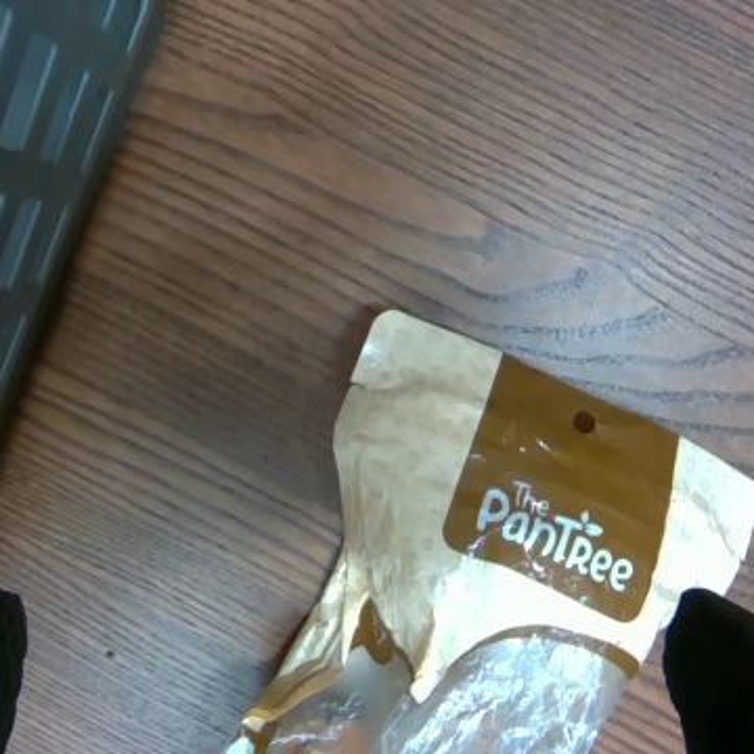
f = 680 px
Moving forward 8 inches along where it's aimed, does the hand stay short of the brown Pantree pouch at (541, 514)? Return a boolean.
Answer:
False
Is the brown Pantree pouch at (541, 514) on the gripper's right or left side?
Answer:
Right.
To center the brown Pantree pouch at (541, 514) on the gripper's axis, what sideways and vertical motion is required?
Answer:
Right 2.5 inches / down 2.3 inches.
